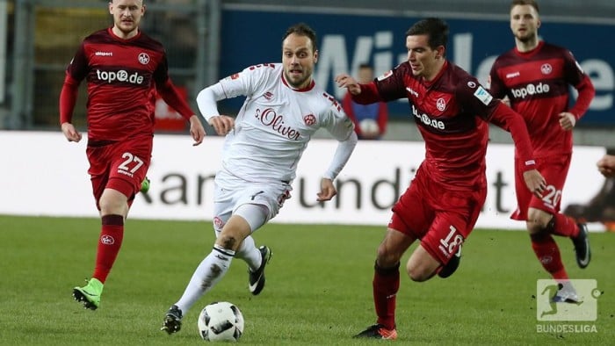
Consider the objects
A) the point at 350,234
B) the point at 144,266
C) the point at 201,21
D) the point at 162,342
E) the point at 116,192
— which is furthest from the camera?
the point at 201,21

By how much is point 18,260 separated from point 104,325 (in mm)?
7924

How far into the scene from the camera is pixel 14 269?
22797 mm

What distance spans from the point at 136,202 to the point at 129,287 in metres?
12.0

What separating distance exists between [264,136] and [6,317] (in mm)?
2028

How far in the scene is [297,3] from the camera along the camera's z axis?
41906mm

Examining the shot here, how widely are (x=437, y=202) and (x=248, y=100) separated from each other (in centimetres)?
164

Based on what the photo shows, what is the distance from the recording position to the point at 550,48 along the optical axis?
818 inches

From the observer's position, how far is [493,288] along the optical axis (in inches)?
879

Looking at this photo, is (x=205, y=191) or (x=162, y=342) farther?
(x=205, y=191)

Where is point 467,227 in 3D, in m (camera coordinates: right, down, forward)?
(1.00, 0.34, 16.25)

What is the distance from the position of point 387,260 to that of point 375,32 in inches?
1027

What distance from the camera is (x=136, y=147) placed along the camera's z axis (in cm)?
1812

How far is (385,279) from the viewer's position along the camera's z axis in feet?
53.1

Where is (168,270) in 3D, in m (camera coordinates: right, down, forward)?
(-1.26, 0.88, 23.72)

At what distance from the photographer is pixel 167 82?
18922 mm

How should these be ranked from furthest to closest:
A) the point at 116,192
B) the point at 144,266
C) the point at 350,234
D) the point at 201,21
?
the point at 201,21, the point at 350,234, the point at 144,266, the point at 116,192

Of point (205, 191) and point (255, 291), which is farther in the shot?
point (205, 191)

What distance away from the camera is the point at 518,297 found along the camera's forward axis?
2122 cm

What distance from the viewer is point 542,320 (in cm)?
1823

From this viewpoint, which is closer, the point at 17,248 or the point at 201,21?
the point at 17,248

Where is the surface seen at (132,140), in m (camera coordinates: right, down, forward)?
(-1.22, -0.22, 18.14)

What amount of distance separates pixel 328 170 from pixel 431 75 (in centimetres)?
151
